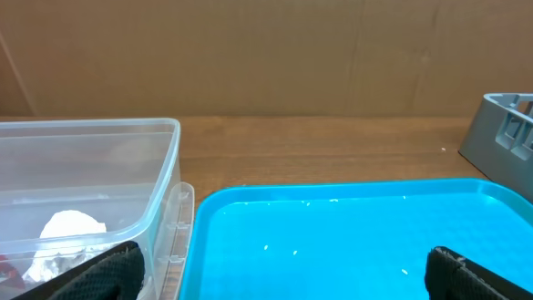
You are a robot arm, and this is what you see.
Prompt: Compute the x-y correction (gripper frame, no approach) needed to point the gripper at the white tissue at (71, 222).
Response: 20.0 cm left / 10.6 cm down

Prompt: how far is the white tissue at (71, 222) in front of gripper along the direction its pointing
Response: 14.6 cm

